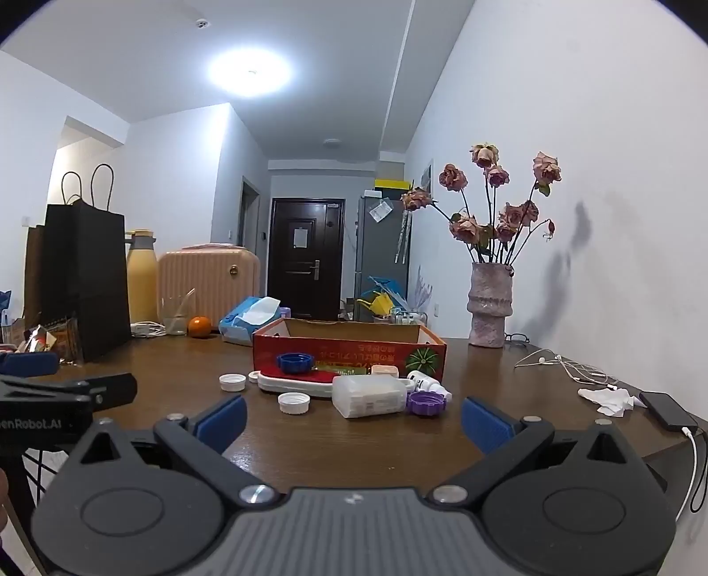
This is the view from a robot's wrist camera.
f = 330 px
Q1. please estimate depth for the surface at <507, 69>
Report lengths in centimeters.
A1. 97.7 cm

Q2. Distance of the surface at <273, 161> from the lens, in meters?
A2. 4.650 m

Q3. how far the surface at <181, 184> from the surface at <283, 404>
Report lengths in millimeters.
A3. 3295 mm

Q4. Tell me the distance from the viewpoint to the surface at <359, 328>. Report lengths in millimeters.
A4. 771 mm

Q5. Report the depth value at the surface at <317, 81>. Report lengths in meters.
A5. 2.474 m

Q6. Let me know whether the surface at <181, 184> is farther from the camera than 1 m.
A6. yes

